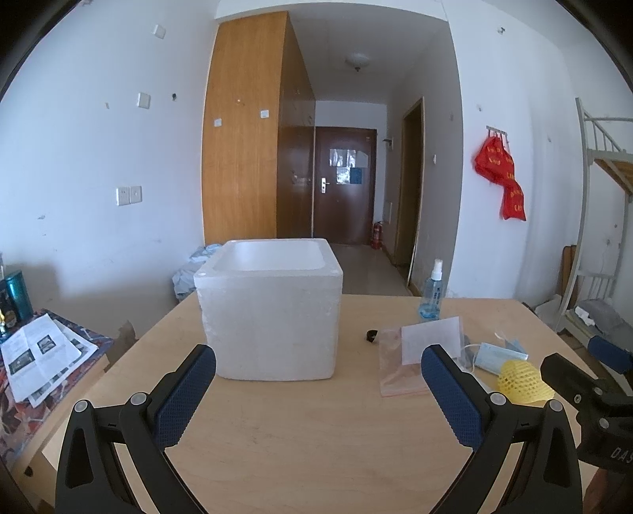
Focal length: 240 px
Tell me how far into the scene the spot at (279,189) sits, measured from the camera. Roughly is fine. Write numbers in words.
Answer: One hundred sixty-three centimetres.
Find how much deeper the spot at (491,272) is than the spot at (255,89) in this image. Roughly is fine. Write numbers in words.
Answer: Twenty-three centimetres.
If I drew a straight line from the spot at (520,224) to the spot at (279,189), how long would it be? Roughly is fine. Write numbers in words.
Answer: One hundred eighty-seven centimetres.
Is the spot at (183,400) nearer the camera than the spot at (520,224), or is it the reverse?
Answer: The spot at (183,400).
